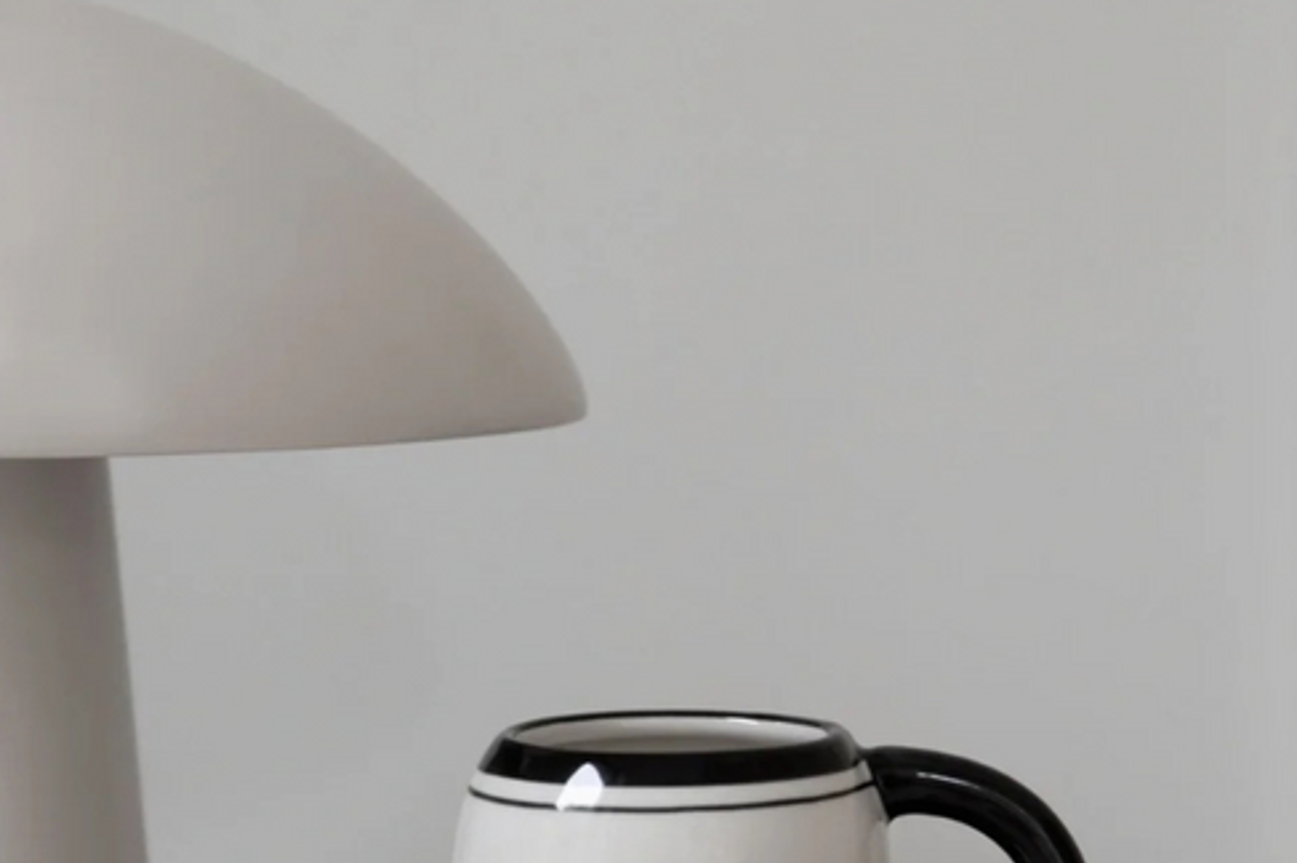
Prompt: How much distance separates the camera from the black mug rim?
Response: 32.5 in

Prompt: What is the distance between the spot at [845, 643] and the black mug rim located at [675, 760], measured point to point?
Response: 11.7 in

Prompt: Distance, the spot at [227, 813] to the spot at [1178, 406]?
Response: 11.1 in

